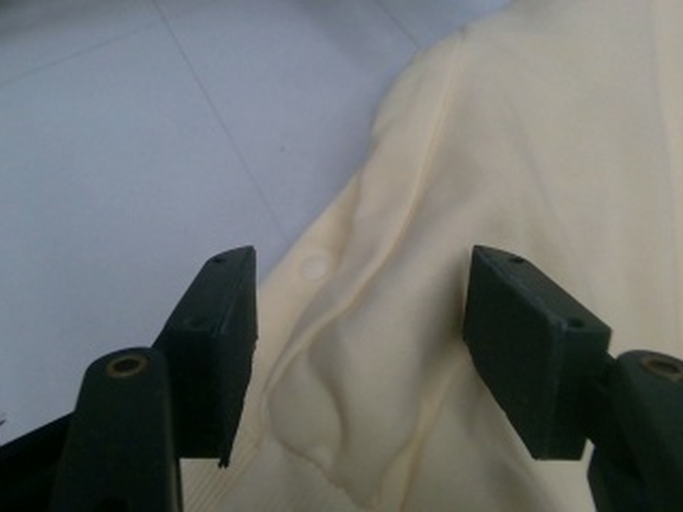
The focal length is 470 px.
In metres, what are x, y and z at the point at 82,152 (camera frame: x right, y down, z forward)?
(-0.107, -0.043, 0.186)

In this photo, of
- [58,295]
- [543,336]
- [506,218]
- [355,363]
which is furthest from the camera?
[58,295]

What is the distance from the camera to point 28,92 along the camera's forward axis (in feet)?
0.657

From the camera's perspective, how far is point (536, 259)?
12.1 centimetres

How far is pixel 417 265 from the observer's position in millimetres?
111

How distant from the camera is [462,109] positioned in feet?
0.485

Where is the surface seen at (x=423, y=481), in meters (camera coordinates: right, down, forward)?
(0.017, 0.048, 0.099)

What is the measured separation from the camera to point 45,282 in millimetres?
162

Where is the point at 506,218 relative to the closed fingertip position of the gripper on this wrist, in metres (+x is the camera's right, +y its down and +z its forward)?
(0.040, -0.016, 0.011)

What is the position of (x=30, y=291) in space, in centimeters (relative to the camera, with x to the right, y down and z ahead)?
(-11.2, 1.3, 16.1)

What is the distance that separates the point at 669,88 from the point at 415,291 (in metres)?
0.141

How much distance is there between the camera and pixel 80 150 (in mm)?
186

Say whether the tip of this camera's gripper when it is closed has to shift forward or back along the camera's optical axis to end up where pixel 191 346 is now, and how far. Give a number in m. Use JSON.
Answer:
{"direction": "back", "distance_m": 0.044}

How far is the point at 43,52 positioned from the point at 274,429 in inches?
8.31

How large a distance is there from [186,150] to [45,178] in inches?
2.29

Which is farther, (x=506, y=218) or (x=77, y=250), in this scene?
(x=77, y=250)

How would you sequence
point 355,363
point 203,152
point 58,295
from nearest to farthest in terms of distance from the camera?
point 355,363
point 58,295
point 203,152

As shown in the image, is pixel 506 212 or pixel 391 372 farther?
pixel 506 212

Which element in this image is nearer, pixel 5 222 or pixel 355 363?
pixel 355 363

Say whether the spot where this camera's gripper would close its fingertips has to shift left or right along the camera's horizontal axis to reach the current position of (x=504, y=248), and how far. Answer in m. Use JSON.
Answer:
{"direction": "right", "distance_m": 0.038}

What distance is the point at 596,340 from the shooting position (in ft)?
0.230

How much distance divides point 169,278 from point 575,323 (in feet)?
0.430

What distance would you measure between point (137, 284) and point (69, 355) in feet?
0.104

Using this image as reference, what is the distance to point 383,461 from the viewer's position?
0.099 metres

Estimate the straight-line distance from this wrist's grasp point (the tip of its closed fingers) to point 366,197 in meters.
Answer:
0.034

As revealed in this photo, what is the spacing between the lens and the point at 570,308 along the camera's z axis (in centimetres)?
7.6

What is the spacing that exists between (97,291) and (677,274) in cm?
19.0
